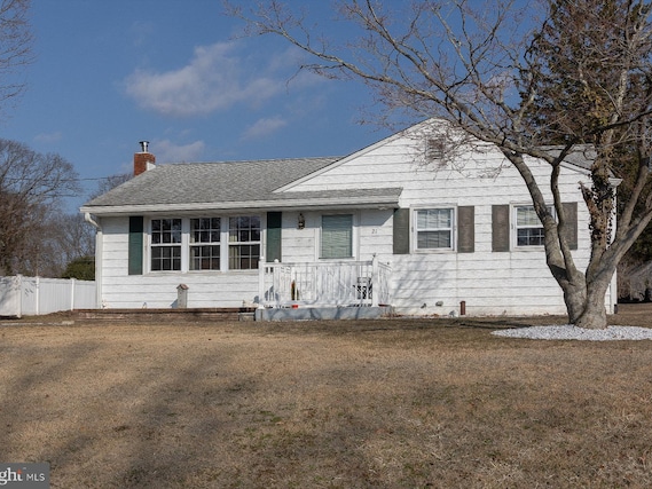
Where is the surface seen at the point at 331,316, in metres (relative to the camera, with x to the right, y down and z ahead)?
(0.11, 1.41, 15.20)

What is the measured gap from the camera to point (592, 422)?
5.68 meters

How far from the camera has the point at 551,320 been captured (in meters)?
13.5

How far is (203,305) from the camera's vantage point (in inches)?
695

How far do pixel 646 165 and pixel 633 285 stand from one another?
25.2 m

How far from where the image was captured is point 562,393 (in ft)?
20.9

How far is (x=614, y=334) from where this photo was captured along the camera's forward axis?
9980 millimetres

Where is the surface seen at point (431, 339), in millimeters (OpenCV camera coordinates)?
(1410, 1272, 10403)

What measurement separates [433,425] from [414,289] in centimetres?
1087

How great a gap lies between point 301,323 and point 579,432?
28.3ft

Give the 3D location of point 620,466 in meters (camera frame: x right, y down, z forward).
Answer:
(1.91, 1.44, 5.02)

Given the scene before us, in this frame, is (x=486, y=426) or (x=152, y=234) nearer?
(x=486, y=426)

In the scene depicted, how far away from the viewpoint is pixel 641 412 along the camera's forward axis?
5.80 metres

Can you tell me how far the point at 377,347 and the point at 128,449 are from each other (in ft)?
14.1

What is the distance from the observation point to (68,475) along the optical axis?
18.5ft

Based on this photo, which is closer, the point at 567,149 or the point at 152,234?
the point at 567,149

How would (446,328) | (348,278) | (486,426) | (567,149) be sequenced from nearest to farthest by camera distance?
(486,426) → (567,149) → (446,328) → (348,278)

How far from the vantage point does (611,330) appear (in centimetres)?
1025

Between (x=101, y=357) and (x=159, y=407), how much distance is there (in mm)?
2445

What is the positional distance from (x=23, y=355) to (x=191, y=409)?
3.63 m

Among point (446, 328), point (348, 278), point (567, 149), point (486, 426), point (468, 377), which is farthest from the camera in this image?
point (348, 278)

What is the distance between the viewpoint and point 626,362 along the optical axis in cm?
767

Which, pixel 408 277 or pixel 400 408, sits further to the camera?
pixel 408 277
